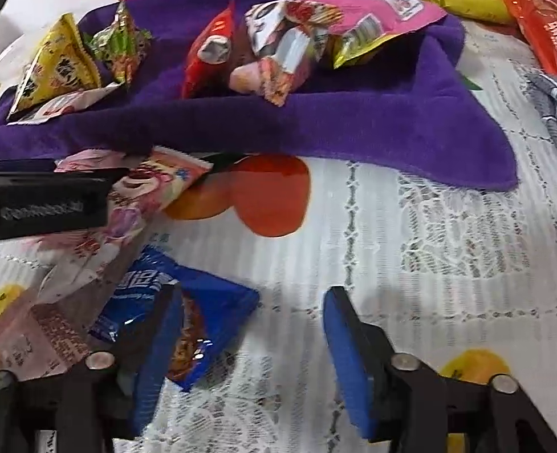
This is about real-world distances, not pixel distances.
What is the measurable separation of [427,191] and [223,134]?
11.5 centimetres

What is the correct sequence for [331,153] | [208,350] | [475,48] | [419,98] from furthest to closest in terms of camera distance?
[475,48] → [331,153] → [419,98] → [208,350]

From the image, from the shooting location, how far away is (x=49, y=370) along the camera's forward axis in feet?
0.41

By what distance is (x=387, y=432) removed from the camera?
6.8 cm

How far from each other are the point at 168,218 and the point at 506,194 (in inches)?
7.48

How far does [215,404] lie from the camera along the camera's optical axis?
130mm

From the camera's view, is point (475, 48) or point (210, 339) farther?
point (475, 48)

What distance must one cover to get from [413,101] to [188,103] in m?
0.12

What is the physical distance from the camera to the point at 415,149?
0.17 m

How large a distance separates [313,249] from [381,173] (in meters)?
0.06

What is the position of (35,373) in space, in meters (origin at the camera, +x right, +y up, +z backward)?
(-0.109, -0.070, -0.122)

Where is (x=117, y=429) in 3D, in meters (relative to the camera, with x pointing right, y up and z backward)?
(-0.034, -0.046, -0.062)

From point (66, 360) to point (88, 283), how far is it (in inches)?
1.54

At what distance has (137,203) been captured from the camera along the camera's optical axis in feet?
0.54

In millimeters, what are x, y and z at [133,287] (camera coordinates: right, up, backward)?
(-65, -28, -147)

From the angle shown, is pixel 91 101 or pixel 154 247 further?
pixel 91 101

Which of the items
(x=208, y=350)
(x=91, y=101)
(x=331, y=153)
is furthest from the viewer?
(x=91, y=101)

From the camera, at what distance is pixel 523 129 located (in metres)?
0.19

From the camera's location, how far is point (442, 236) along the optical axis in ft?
0.53

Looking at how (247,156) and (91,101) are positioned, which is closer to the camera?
(247,156)

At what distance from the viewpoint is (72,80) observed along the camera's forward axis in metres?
0.22

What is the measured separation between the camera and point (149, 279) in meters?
0.15
